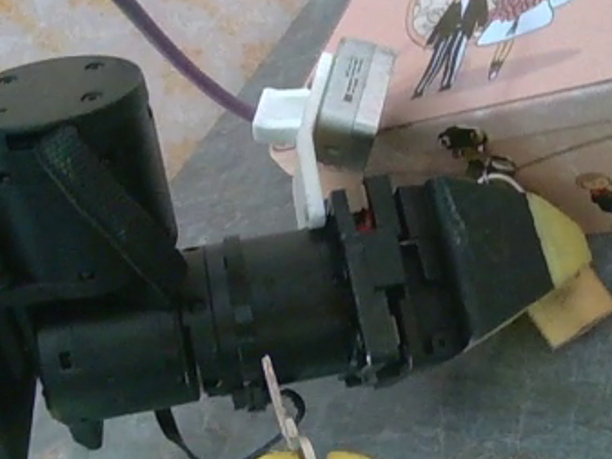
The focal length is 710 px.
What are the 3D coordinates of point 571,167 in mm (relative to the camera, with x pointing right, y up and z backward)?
(104, 24, -275)

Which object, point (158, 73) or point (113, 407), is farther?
point (158, 73)

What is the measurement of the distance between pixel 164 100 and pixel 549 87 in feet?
1.791

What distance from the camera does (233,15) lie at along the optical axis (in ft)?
2.506

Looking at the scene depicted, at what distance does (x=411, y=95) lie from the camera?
1.009 ft

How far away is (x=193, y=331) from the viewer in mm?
233

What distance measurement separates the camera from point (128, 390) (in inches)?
9.18

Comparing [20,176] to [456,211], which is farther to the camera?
[456,211]

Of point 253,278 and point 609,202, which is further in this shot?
point 609,202

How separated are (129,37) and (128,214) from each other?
0.549 m

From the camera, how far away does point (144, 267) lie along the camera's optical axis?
217mm

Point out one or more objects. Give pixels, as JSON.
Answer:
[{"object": "small silver key", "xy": [278, 398]}]

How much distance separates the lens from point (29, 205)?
0.200 meters

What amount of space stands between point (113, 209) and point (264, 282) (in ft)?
0.194

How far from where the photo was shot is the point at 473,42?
30.1 centimetres

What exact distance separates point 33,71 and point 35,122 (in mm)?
44

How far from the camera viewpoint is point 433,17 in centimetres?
33.7

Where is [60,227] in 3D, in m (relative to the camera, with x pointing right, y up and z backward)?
(-0.070, 0.001, -0.204)
